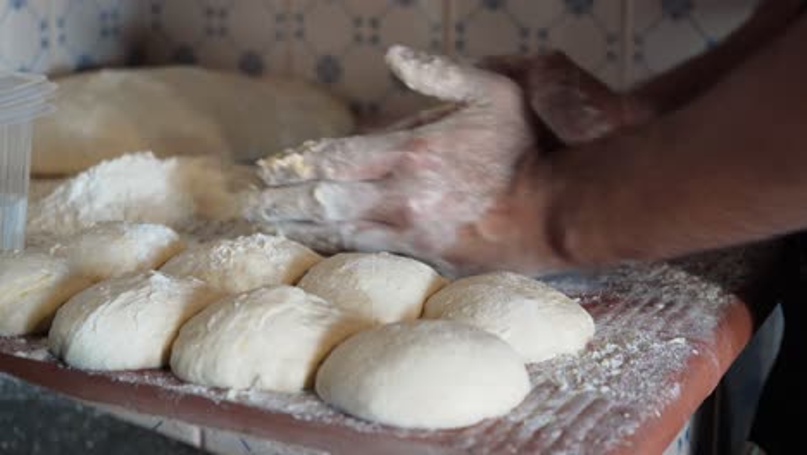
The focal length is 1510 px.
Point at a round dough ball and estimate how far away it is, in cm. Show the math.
Position in the image: (423, 374)
Edges: (318, 374), (528, 376)
Apparent span = sqrt((528 - 318)**2 + (376 - 374)**2) = 210 px
True span ~ 10.5 cm
Distance from the camera = focal length * true span / apparent span = 1510 * 10.5 / 210 = 75.5 cm
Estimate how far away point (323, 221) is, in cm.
92.6
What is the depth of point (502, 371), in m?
0.761
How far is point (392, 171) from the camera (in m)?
0.913
